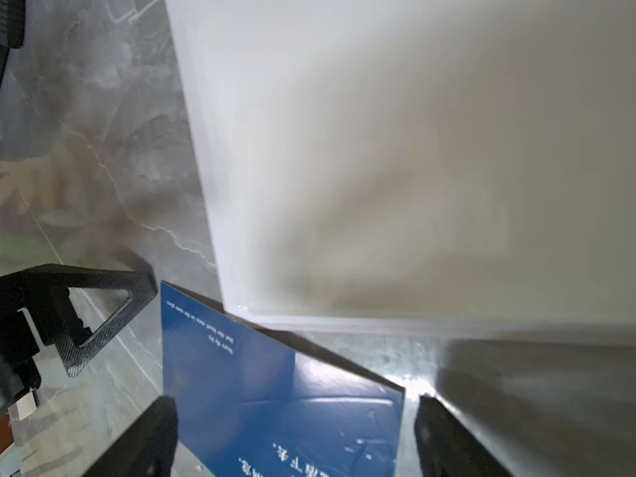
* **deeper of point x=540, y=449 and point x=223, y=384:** Point x=223, y=384
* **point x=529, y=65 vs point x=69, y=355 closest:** Point x=529, y=65
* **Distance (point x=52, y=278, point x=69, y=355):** 4.5 centimeters
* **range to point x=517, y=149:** 8.4 centimeters
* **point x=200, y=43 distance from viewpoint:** 13.1 centimeters
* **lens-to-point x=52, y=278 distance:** 18.4 centimeters
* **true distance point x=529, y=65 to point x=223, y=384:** 17.0 centimeters
